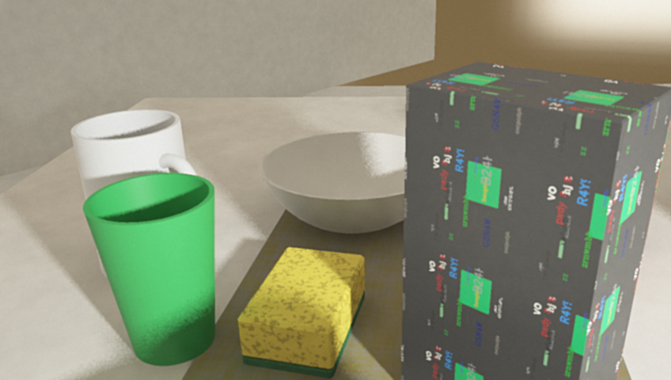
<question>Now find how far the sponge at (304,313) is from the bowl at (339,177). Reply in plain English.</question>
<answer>Straight-line distance, the bowl at (339,177) to the sponge at (304,313): 10.0 inches.</answer>
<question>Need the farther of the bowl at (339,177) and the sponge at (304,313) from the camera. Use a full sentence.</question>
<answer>As for the bowl at (339,177) and the sponge at (304,313), the farther away is the bowl.</answer>
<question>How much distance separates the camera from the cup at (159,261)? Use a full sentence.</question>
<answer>From the viewpoint of this photo, the cup at (159,261) is 12.6 inches away.</answer>
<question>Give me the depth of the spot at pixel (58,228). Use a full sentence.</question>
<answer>Looking through the camera, the spot at pixel (58,228) is about 20.9 inches away.</answer>
